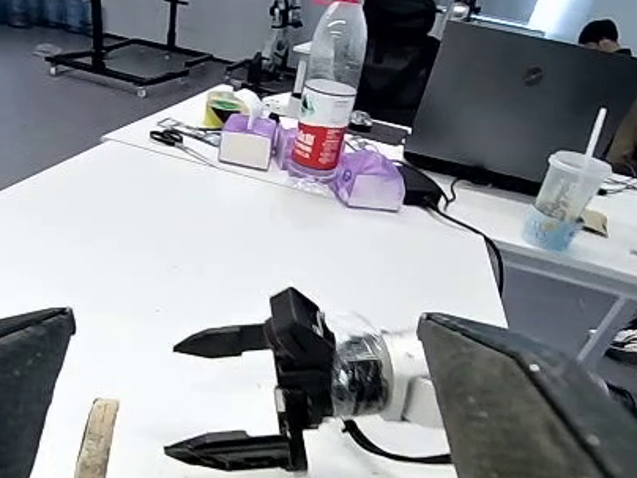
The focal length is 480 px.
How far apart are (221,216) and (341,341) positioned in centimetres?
41.5

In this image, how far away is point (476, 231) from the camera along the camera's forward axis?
0.844 meters

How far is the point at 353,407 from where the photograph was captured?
11.06 inches

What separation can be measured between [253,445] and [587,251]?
0.794m

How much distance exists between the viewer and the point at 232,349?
1.116 ft

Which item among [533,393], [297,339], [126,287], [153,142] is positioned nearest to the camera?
[533,393]

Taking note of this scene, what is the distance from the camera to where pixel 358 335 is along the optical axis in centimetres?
29.7

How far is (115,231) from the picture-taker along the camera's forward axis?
0.557 metres

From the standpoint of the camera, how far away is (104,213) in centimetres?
58.7

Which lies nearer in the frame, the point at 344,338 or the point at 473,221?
the point at 344,338

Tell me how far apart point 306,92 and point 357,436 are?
0.571 metres

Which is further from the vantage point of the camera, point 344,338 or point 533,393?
point 344,338

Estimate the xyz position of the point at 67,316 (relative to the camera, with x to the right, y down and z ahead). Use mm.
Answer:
(-50, 15, 89)

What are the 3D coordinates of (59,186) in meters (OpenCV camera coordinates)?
(-0.344, -0.070, 0.611)

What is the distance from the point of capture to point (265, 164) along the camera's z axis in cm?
85.8

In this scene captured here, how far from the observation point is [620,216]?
3.583 feet

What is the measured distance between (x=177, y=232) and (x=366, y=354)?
380mm

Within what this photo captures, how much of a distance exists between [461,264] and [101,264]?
1.659 feet

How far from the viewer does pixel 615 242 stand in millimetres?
953

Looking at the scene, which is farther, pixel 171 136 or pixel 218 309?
pixel 171 136

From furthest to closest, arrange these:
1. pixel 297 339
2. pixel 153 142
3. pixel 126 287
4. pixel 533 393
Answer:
pixel 153 142
pixel 126 287
pixel 297 339
pixel 533 393

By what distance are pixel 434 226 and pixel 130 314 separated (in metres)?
0.558

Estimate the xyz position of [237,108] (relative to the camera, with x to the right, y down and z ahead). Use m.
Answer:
(-0.154, -0.242, 0.919)
